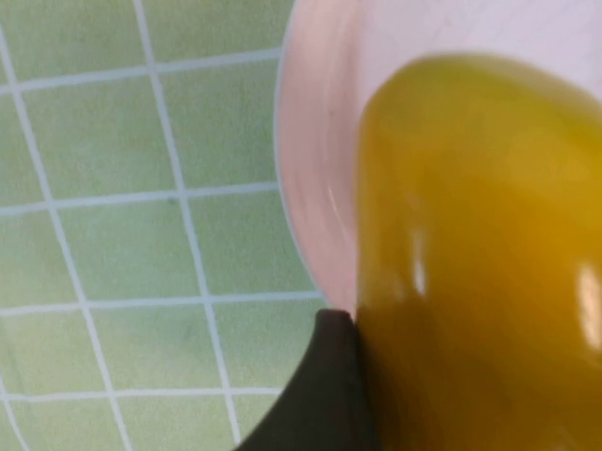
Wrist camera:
Q1. How much more distant from the viewpoint is pixel 33,198 than pixel 146,17 in mm? No need to be exact. Tell me briefly.
A1. My estimate is 28 mm.

Q2. How much more distant from the viewpoint is pixel 113,326 than pixel 30,14 in mm? No need to be exact. Tell me briefly.
A2. My estimate is 36 mm.

Q3. please estimate depth for pixel 132,264
Report lengths in mm. No need to be exact. Tell me briefly.
A3. 205 mm, roughly.

Q4. Using depth, how far is pixel 54,83 from pixel 30,14 in mm? No need to be exact. Tell me briefly.
A4. Approximately 21 mm.

Q5. Camera-to-pixel 54,83 range in mm? No need to be exact. Tell me briefly.
A5. Looks like 186 mm.

Q6. Estimate how far from the lens pixel 153,58 is. Report lengths in mm. No need to be exact. Tell me briefly.
A6. The depth is 178 mm.

Q7. Tell me the distance between pixel 113,326 and pixel 132,264. Report lengths in mm. No need to be exact. Tell me briefly.
A7. Close to 28 mm.

